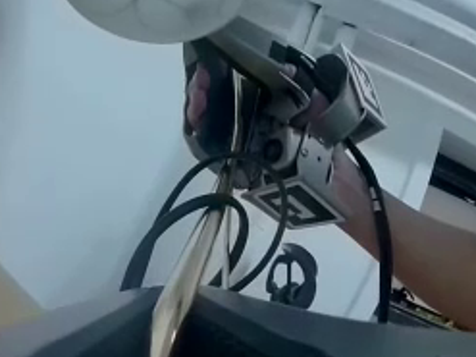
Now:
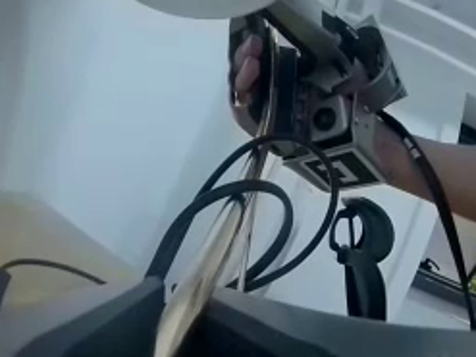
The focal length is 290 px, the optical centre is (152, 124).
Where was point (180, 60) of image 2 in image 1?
[132, 109]
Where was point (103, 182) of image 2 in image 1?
[55, 220]
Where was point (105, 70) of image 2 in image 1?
[44, 137]
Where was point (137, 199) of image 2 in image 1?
[98, 227]
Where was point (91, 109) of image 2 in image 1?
[34, 168]
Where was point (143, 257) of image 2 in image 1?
[113, 274]
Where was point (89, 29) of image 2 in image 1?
[24, 112]
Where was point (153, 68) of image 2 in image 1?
[99, 123]
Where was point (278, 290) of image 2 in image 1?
hidden
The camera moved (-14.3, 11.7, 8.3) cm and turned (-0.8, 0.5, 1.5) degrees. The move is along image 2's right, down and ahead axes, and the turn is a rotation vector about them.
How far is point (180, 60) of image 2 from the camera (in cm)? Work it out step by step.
Same point in image 1: (132, 109)
Lens distortion: small
With the camera's turn undone = (132, 109) rotated by (0.8, -0.5, -1.5) degrees = (129, 105)
Parallax in x = 129 - 180 = -51 px
Pixels from centre = 129 - 152 = -23 px
Depth = (focal length × move right - pixels from centre × move ahead) / parallax = (290 × (-14.3) - (-23) × 8.3) / (-51) = (-4147 - (-190.9)) / (-51) = -3956.1 / (-51) = 77.6 cm
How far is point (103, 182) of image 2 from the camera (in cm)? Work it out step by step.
Same point in image 1: (55, 220)
Lens distortion: too large to triangulate
Estimated depth ≈ 63.7 cm
